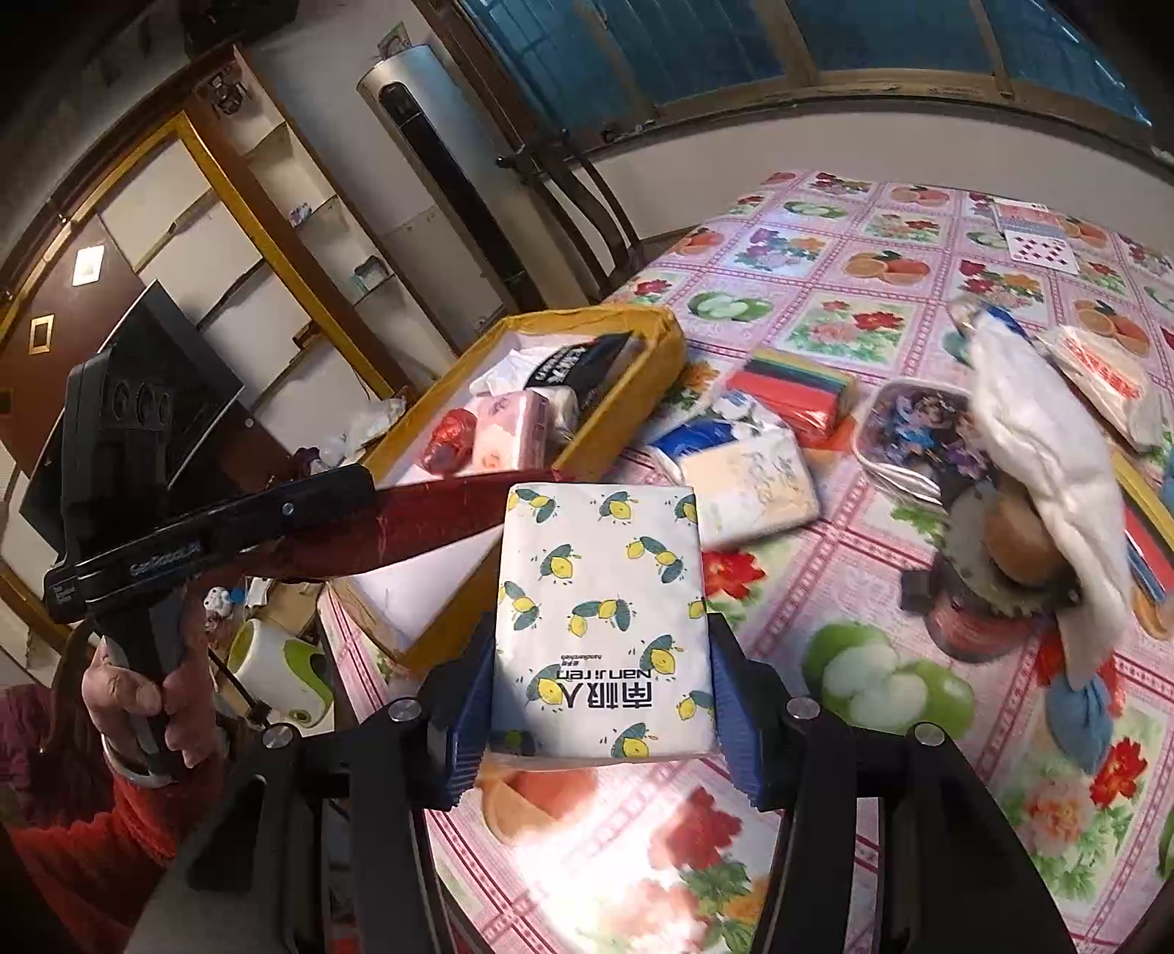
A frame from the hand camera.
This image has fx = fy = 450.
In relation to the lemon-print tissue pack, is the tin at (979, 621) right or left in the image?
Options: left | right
right
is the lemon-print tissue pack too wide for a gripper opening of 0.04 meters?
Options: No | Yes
Yes
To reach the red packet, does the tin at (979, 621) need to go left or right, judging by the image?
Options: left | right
left
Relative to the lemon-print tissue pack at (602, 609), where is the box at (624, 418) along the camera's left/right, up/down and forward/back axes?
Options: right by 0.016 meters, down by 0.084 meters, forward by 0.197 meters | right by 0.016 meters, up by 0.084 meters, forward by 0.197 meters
right by 0.016 meters, up by 0.084 meters, forward by 0.197 meters
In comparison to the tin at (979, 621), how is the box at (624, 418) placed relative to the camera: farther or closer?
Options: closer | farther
farther
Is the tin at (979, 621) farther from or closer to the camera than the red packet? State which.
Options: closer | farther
closer
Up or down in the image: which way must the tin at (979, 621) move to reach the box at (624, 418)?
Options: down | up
up
